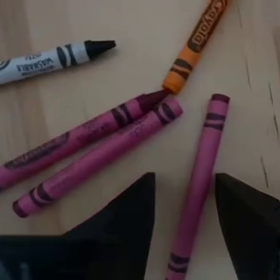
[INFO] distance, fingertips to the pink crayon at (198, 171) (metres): 0.008
